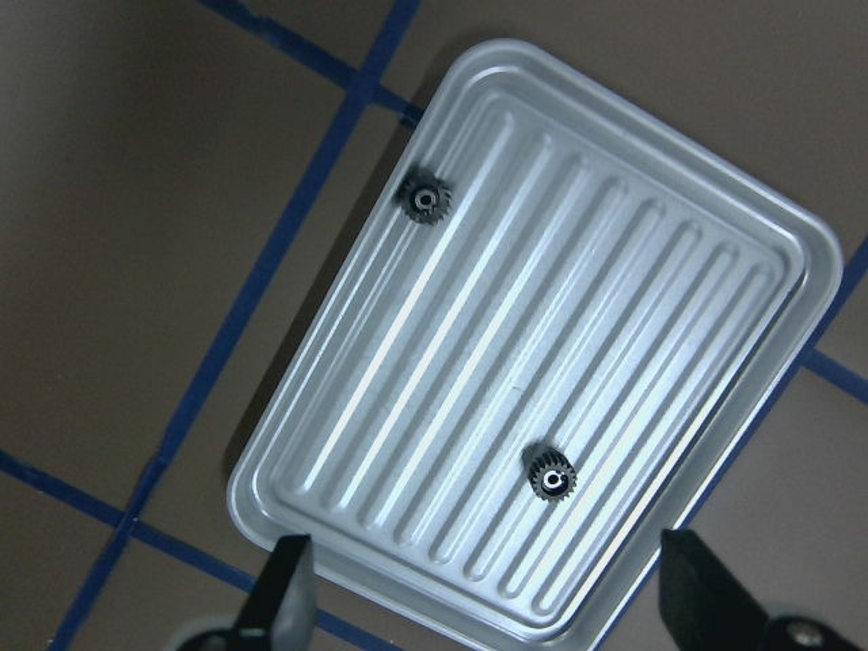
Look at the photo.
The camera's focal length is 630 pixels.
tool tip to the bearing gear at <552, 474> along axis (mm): 139
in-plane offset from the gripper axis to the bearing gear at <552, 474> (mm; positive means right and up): 43, -29
